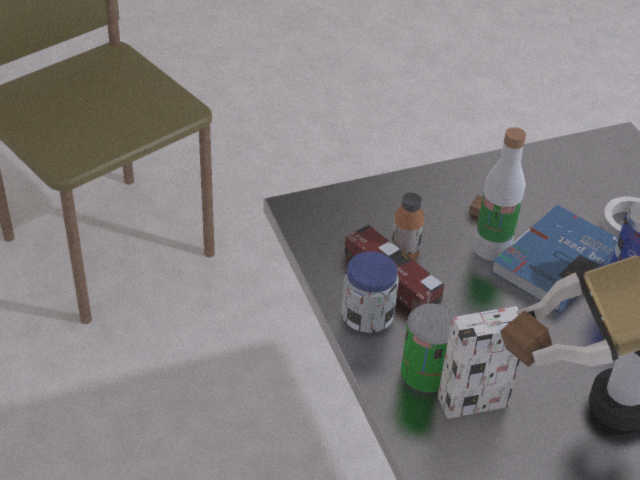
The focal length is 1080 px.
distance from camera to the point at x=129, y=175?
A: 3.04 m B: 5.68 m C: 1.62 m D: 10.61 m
A
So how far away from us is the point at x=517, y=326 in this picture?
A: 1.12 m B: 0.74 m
A
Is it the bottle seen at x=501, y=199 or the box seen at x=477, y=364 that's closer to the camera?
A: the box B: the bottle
A
